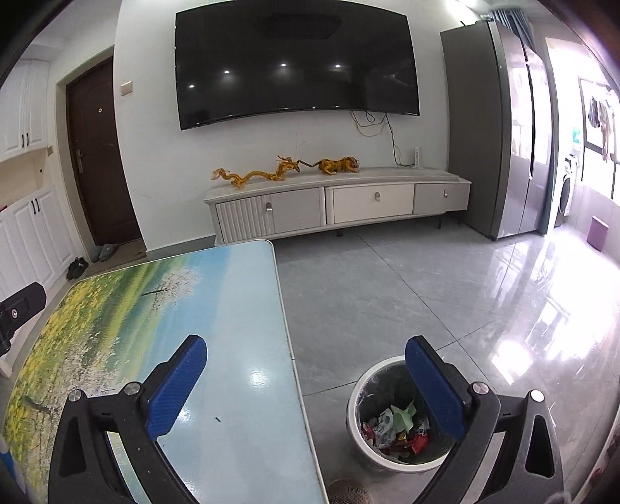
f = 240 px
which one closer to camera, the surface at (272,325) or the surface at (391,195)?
surface at (272,325)

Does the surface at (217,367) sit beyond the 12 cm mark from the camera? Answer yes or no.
yes

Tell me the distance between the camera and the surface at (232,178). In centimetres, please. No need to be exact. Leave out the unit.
135

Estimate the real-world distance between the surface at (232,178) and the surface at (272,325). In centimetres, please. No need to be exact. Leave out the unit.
130

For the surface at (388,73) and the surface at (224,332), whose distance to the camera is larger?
surface at (388,73)

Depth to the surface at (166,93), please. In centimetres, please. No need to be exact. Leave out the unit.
95

